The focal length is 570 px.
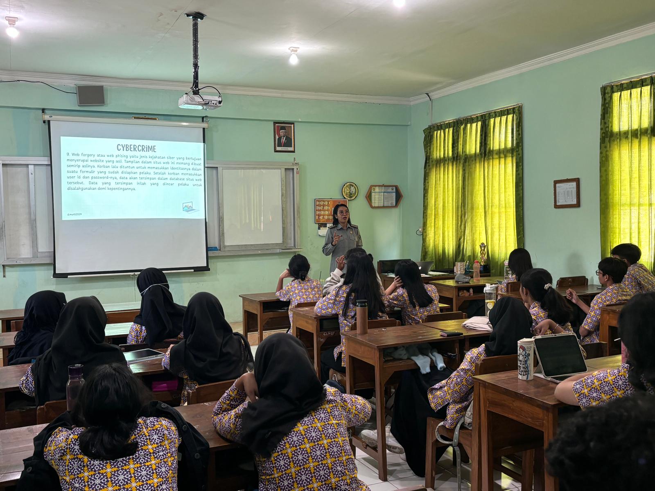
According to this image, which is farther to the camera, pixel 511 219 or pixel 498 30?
pixel 511 219

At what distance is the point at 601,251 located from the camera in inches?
222

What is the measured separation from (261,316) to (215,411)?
3314 mm

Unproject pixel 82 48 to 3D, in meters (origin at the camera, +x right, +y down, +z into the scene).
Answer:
(-2.40, -1.93, 5.62)

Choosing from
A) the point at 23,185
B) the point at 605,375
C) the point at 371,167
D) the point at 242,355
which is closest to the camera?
the point at 605,375

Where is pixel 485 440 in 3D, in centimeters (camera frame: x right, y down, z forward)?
(67, 82, 242)

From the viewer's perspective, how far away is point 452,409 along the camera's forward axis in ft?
9.00

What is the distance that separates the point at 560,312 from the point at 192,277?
206 inches

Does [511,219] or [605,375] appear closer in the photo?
[605,375]

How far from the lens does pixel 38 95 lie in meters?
6.54

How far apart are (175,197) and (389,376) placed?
15.7 ft

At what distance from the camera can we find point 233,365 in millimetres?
2949

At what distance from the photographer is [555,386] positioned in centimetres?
226

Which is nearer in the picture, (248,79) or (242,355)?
(242,355)

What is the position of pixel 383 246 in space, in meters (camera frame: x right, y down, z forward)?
(0.84, 0.02, 8.55)

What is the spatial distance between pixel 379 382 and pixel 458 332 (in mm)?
594

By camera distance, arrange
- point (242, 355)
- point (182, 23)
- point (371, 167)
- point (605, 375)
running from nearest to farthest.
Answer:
point (605, 375), point (242, 355), point (182, 23), point (371, 167)

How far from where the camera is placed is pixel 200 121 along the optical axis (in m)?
7.32

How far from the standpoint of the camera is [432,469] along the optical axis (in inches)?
115

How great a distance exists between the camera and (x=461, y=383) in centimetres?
271

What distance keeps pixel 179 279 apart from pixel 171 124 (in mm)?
1942

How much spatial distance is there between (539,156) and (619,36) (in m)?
1.43

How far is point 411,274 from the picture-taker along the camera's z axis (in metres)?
4.10
